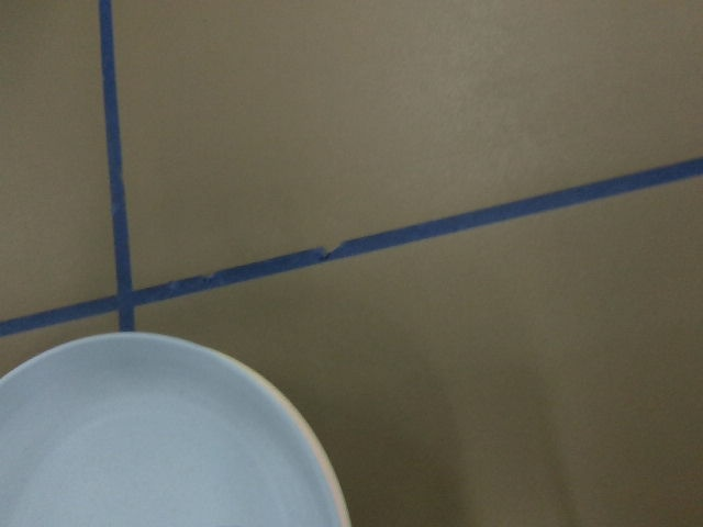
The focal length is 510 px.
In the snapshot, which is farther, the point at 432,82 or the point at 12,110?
the point at 12,110

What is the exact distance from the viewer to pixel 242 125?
1.095 ft

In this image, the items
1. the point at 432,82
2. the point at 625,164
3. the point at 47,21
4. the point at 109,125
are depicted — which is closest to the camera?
the point at 625,164

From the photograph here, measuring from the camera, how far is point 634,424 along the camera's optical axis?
25.5cm

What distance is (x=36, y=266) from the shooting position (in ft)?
1.100

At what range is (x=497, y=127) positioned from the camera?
0.305 metres

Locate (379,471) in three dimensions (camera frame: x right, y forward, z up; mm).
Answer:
(14, 268, -111)

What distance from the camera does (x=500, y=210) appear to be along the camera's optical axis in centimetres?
29.1

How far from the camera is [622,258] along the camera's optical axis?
0.274 m

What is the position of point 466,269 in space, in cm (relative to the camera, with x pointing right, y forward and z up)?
(6.4, 28.6, -0.4)

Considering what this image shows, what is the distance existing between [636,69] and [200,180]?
0.274 meters

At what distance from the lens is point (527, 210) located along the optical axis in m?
0.289

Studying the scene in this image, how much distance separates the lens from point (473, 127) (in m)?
0.307

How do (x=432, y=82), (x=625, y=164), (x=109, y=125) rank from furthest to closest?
(x=109, y=125)
(x=432, y=82)
(x=625, y=164)

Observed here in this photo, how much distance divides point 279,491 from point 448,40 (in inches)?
11.20

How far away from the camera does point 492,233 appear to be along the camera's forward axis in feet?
0.947

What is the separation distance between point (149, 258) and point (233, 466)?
0.139 metres

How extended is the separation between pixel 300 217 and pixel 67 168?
0.174m

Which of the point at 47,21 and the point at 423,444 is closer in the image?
the point at 423,444

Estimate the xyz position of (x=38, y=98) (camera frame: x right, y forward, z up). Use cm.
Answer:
(-22.9, 37.0, 12.0)

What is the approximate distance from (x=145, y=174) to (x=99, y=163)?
0.125 ft

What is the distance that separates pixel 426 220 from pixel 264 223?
10.0cm

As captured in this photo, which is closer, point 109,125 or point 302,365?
point 302,365
